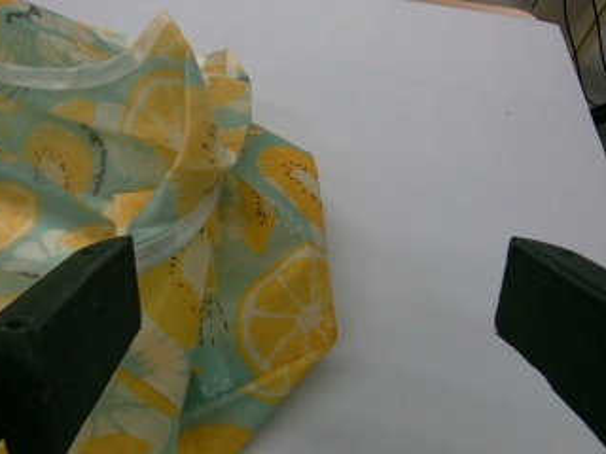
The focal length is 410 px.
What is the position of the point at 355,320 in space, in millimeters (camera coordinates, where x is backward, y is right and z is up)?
(-176, 22, -40)

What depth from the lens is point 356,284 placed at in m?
0.187

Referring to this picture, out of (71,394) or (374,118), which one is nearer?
(71,394)

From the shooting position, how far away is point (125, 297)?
0.257 feet

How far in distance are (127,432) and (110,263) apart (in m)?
0.054

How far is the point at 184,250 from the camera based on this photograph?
12.0 cm

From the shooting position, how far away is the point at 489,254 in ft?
0.670

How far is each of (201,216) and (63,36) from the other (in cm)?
11.6

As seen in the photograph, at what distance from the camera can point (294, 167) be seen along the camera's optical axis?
0.171 meters

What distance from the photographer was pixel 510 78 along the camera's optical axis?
0.311 m

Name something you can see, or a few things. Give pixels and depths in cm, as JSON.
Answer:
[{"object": "cloth", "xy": [71, 178], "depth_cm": 17.9}]

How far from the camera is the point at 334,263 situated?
194mm

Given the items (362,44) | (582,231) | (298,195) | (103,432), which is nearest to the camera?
(103,432)

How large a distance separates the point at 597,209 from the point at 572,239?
0.102ft

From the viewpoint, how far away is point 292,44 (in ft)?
1.066

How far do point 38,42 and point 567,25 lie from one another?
1.512 m

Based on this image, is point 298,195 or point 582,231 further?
point 582,231

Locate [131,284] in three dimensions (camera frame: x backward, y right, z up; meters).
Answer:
(-0.081, -0.034, -0.012)
